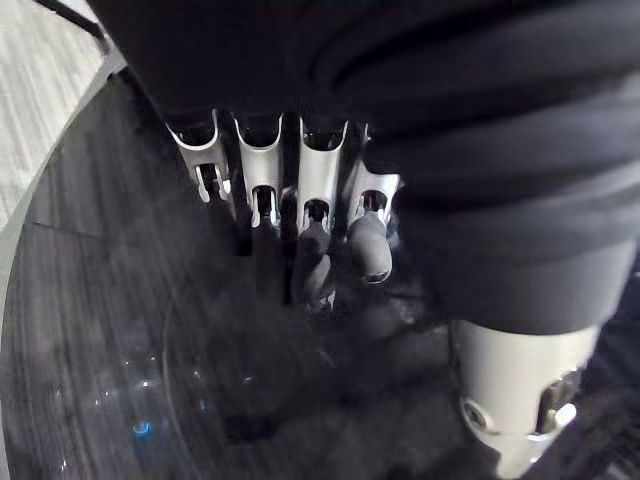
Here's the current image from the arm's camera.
Could you work out the distance between pixel (501,402) and pixel (335,173) (cm)? Leave out the unit.
8.4
Could you work out the distance between pixel (524,314) and pixel (492,266) (cm)? Leave out the unit.
1.2
Could you work out the distance between pixel (536,305) and pixel (444,233) (cm)? Leave out the unit.
2.3
the depth at pixel (501,402) (cm)? Leave out the unit.
7.2
Report the depth value at pixel (293,267). Report lengths in cm. Leave out the unit.
13.7
